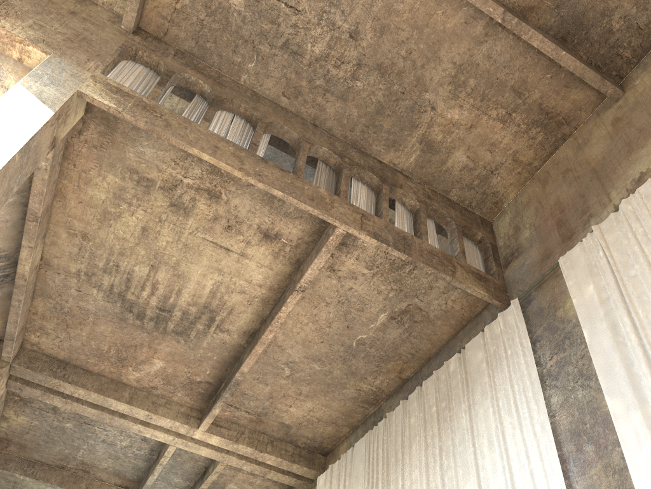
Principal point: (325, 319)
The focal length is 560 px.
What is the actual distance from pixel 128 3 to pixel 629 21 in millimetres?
8414

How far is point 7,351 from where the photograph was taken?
12442 millimetres

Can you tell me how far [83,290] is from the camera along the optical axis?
11.7 metres

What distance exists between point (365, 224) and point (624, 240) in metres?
3.99

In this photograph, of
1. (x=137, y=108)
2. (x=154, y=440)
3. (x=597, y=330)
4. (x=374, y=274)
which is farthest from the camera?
(x=154, y=440)

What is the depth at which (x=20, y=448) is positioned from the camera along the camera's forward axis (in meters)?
16.4

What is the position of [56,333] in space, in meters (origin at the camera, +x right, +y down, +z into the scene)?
(-6.11, 0.31, 12.71)

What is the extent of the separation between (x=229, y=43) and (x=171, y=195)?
117 inches

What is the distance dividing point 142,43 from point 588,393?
9.21 meters

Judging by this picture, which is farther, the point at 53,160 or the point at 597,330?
the point at 53,160

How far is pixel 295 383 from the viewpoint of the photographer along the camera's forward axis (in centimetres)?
1328

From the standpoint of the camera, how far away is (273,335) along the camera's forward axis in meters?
11.4

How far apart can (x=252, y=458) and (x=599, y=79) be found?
11.7 m

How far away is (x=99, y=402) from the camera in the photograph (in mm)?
13526

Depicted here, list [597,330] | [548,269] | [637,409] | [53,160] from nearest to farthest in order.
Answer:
[637,409] → [597,330] → [53,160] → [548,269]

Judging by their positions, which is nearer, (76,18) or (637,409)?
(637,409)

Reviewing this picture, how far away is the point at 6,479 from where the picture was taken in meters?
17.9

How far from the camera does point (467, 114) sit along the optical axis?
1067 centimetres

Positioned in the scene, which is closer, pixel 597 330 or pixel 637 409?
pixel 637 409

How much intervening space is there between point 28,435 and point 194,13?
1224cm

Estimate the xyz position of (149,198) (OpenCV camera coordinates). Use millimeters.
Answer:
(-3137, -2163, 9935)

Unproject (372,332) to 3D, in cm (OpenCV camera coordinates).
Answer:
(99, 25, 1185)

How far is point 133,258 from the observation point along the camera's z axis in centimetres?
1094
